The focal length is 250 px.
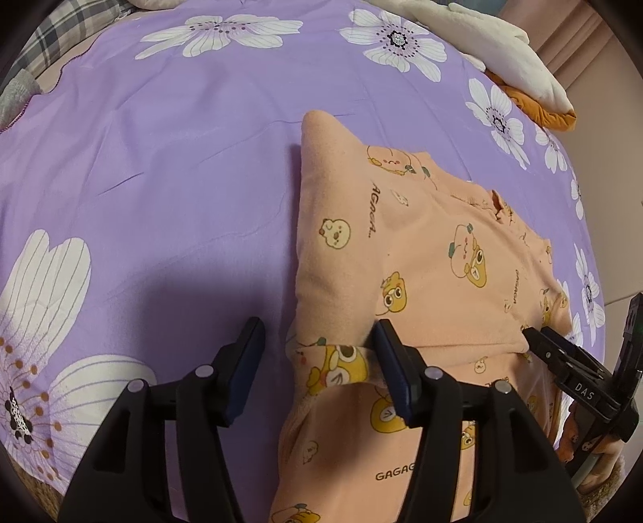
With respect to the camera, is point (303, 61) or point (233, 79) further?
point (303, 61)

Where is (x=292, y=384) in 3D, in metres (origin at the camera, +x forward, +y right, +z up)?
(0.105, -0.014, -0.057)

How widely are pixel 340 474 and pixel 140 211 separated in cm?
17.6

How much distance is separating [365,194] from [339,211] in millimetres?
18

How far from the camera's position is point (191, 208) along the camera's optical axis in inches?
4.74

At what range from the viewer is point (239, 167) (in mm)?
139

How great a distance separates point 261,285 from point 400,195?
0.090 metres

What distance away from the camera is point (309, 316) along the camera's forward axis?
3.84 inches

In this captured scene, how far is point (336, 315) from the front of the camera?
0.314 ft

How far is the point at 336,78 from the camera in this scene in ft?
0.732

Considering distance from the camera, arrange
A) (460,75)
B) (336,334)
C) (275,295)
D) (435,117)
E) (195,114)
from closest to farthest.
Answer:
(336,334) < (275,295) < (195,114) < (435,117) < (460,75)

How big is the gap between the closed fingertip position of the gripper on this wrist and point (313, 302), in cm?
3.8

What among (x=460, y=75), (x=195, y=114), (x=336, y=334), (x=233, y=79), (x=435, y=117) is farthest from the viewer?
(x=460, y=75)

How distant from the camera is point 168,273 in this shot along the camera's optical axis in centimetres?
10.5

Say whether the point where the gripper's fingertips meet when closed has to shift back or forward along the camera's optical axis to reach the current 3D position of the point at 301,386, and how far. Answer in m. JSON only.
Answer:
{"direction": "back", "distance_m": 0.039}

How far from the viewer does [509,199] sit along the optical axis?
255mm

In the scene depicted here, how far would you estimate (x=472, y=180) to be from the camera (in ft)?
0.743

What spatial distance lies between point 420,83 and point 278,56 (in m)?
0.240

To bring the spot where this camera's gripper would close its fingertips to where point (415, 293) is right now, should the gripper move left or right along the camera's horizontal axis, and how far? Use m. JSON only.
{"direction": "right", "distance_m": 0.052}

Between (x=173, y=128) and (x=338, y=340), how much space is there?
175 millimetres

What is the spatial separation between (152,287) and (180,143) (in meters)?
0.100

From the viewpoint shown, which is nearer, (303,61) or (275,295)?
(275,295)

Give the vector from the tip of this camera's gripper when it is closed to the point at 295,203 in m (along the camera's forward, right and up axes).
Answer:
(0.011, -0.015, 0.070)

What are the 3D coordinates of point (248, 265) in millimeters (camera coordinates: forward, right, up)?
(120, -37, -1)

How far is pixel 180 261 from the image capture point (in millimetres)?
109

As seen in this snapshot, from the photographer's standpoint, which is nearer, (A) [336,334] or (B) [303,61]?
(A) [336,334]

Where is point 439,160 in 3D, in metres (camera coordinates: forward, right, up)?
(0.217, 0.120, 0.105)
